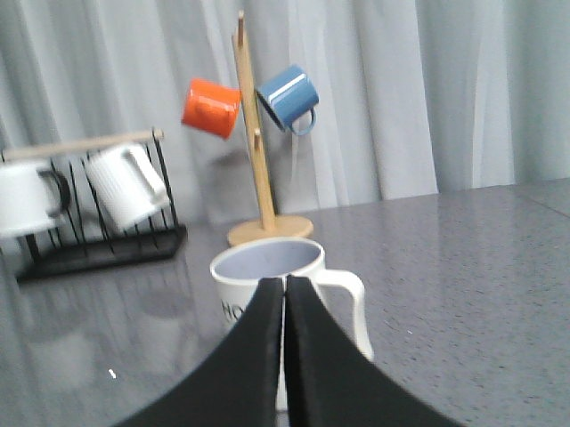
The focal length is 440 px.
What's the grasp width for the cup at (212, 102) in cm? A rough figure will do. Tell me briefly.

7 cm or so.

